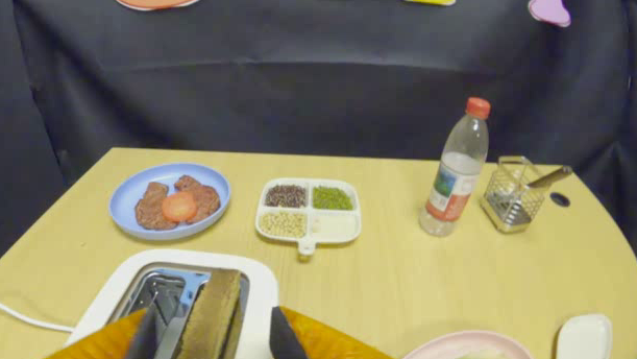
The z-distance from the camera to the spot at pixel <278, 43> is 67.8 cm.
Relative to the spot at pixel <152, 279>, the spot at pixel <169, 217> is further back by 26.5 cm.
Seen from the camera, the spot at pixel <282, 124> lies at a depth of 77.9 cm.
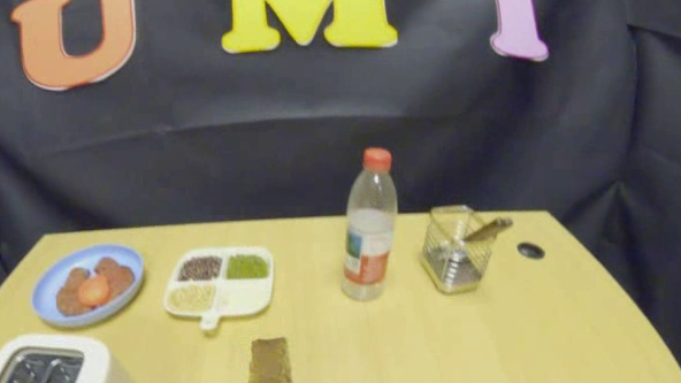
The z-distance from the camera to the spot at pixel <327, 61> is 73.2 cm.
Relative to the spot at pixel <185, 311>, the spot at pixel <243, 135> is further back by 30.0 cm.
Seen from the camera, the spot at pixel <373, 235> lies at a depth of 46.3 cm.
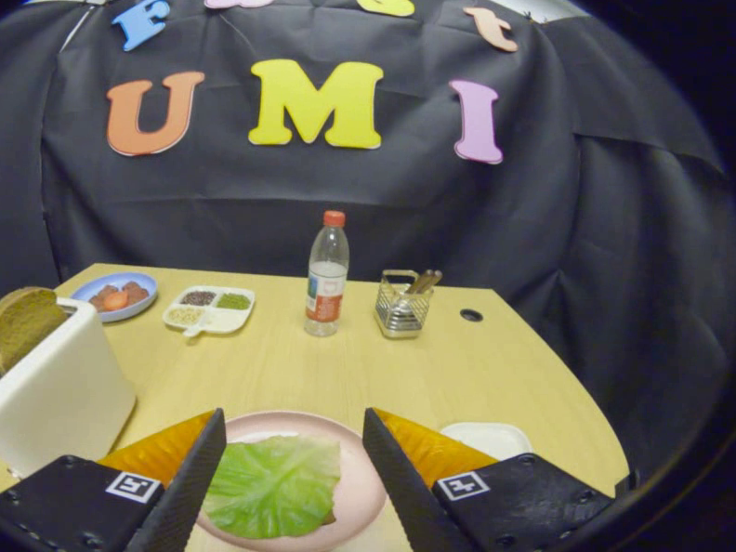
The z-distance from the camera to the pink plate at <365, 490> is 21.9 cm.
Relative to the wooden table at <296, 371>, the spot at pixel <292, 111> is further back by 26.7 cm.
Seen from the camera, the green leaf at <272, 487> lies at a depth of 19.6 cm.
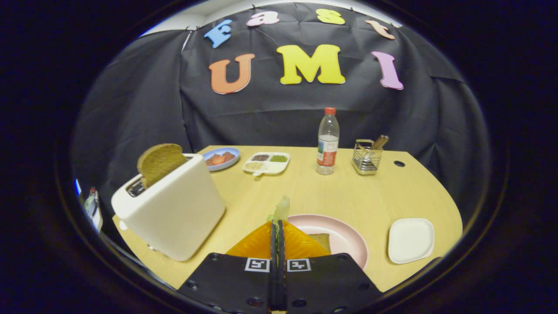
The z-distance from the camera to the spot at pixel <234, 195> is 36.1 cm.
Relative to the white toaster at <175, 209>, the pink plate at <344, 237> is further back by 3.6 cm.
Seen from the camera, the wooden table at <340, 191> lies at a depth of 35.2 cm.
